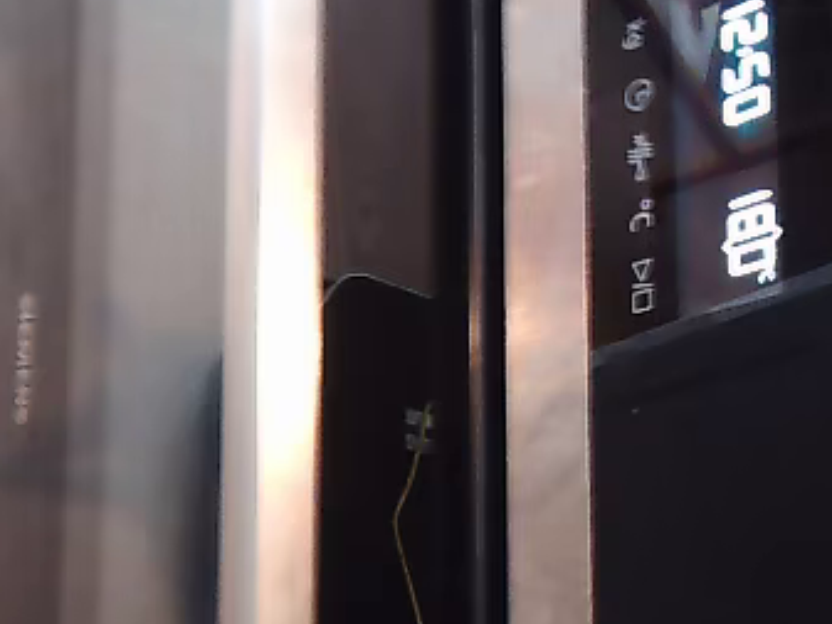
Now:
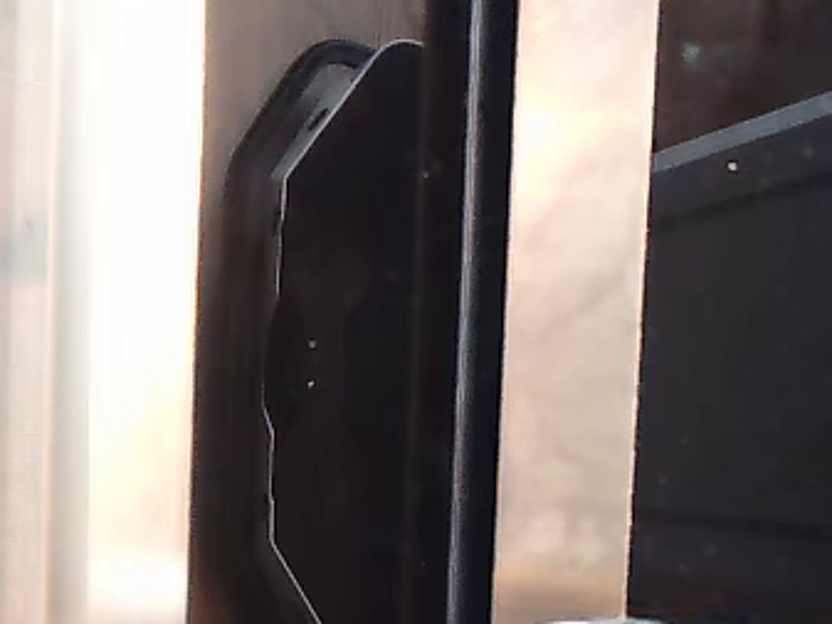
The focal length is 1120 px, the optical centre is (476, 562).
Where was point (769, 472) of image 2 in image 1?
[670, 571]
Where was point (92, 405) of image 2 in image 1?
[258, 561]
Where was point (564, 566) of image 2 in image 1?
out of view
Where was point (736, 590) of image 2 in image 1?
out of view
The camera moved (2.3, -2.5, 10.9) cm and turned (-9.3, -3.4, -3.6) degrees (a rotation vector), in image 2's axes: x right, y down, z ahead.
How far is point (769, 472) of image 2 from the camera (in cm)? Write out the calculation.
Match in image 1: (670, 571)
Lens distortion: small
Corrected for the turn = (670, 571) rotated by (9.3, 3.4, 3.6) degrees = (747, 402)
Shift in y = 402 − 472 = -70 px
Pixels from centre = 402 − 562 = -160 px
Depth = (focal length × move down − pixels from centre × move ahead) ÷ shift = (1120 × (-2.5) − (-160) × 10.9) ÷ (-70) = (-2800 − (-1744)) ÷ (-70) = -1056 ÷ (-70) = 15.1 cm
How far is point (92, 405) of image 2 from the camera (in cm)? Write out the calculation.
Match in image 1: (258, 561)
Lens distortion: small
Corrected for the turn = (258, 561) rotated by (9.3, 3.4, 3.6) degrees = (330, 367)
Shift in x = 330 − 92 = 238 px
Pixels from centre = 330 − 476 = -146 px
Depth = (focal length × move right − pixels from centre × move ahead) ÷ shift = (1120 × 2.3 − (-146) × 10.9) ÷ 238 = (2576 − (-1591.4)) ÷ 238 = 4167.4 ÷ 238 = 17.5 cm
